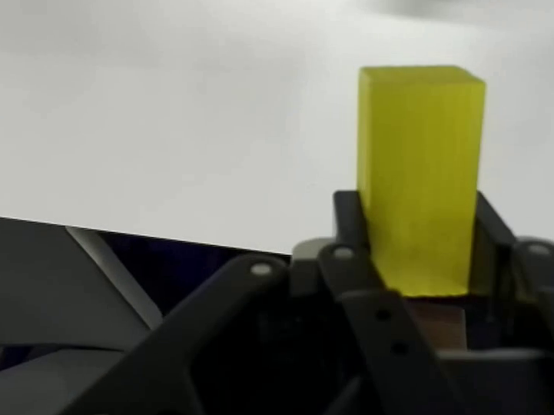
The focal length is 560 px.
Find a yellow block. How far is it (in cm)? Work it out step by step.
Pixel: (419, 101)
Opposite edges: (358, 178), (477, 182)
Size in pixels = √((477 − 358)² + (182 − 178)²) = 119 px
True size ≈ 3.0 cm
Depth = focal length × true size ÷ size in pixels = 560 × 3.0 ÷ 119 = 14.1 cm
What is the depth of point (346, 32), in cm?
21.0
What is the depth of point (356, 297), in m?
0.102
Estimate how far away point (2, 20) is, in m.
0.226
